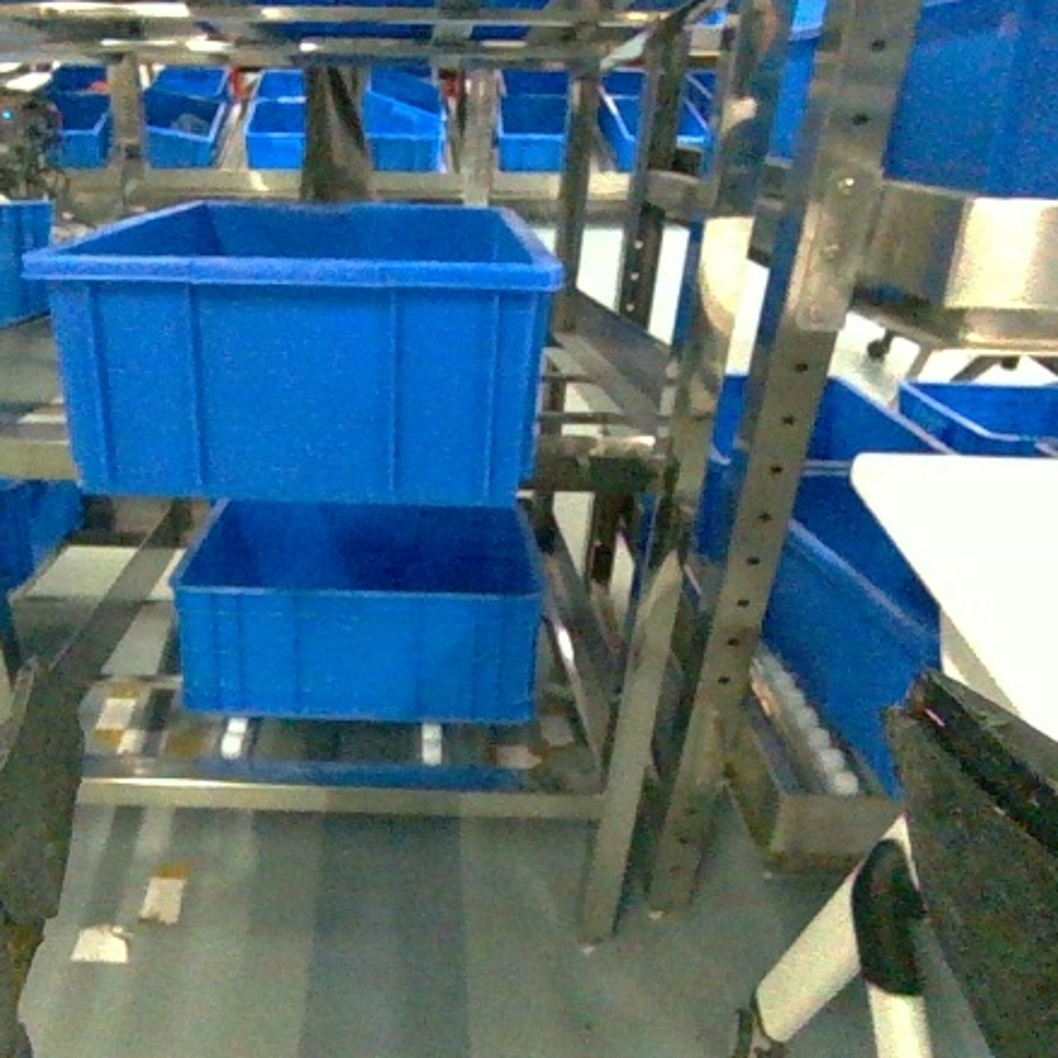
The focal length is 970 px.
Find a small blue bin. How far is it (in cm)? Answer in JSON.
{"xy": [326, 613], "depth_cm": 108.3}
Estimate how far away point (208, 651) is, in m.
1.11
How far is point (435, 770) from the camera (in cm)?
107.4
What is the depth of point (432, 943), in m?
1.18
